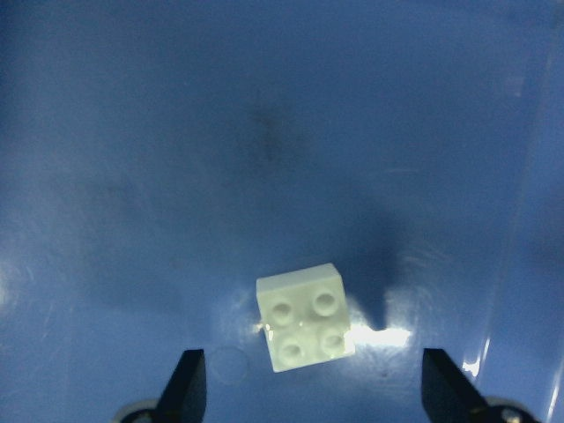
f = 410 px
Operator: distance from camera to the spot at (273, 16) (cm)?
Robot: 16.0
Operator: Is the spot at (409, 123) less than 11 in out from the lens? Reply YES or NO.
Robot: YES
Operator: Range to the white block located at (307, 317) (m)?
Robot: 0.156
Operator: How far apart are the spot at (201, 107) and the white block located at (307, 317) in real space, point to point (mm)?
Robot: 92
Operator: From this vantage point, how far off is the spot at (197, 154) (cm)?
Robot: 16.6
